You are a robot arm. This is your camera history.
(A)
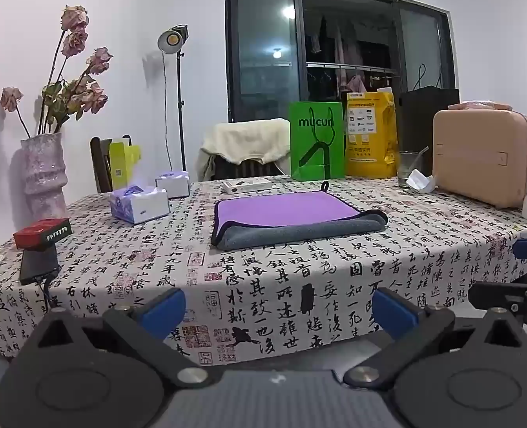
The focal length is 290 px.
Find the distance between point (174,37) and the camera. 1718 millimetres
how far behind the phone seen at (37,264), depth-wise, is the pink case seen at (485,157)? 161 millimetres
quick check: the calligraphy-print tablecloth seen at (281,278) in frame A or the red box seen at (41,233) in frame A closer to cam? The calligraphy-print tablecloth
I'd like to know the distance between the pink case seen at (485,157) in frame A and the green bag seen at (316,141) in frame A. 551 millimetres
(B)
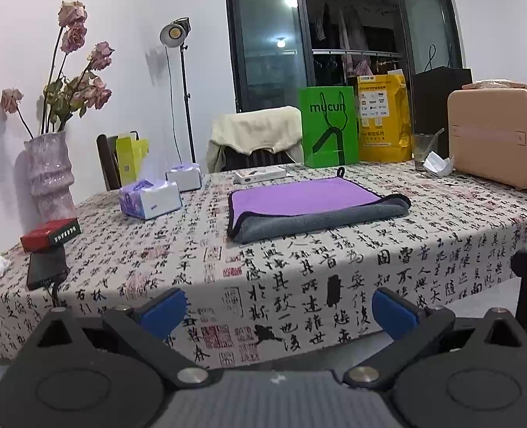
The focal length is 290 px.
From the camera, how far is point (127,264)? 384 millimetres
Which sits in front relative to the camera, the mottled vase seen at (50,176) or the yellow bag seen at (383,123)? The mottled vase
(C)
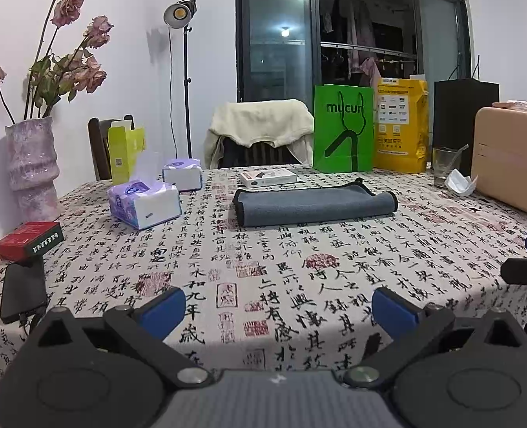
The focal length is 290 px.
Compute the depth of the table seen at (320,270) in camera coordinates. 350 millimetres
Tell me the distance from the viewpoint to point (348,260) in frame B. 330 millimetres
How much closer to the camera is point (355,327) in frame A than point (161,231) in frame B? 125 millimetres
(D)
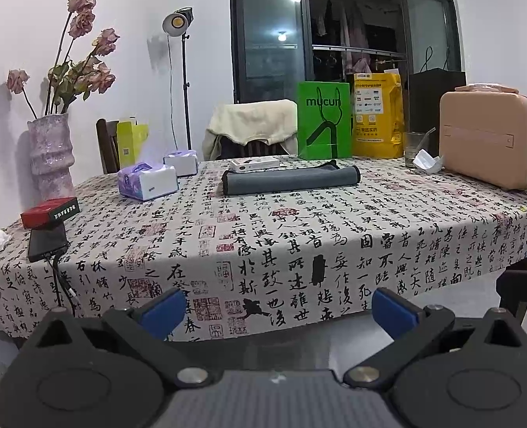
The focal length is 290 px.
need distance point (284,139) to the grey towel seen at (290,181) 1248 millimetres
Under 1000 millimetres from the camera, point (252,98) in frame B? Nope
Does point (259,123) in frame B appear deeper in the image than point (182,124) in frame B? Nope
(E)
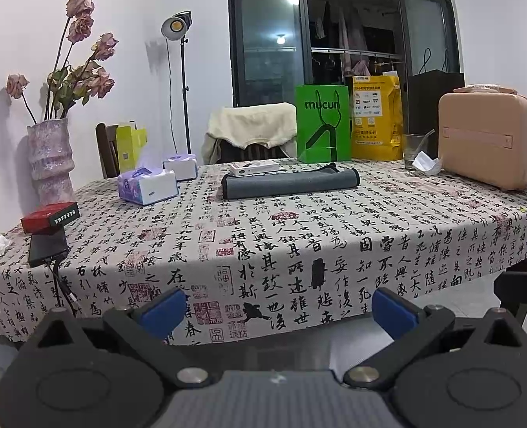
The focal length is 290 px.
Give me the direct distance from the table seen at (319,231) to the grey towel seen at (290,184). 212 millimetres
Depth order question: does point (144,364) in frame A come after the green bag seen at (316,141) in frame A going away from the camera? Nope
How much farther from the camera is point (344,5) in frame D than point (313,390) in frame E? 2935 millimetres
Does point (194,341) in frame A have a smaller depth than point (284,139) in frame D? Yep
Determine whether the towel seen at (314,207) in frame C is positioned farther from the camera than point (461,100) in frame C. Nope
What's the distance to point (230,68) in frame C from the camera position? 2010 millimetres
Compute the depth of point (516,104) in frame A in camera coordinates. 2075 millimetres
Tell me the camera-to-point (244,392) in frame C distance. 53 millimetres
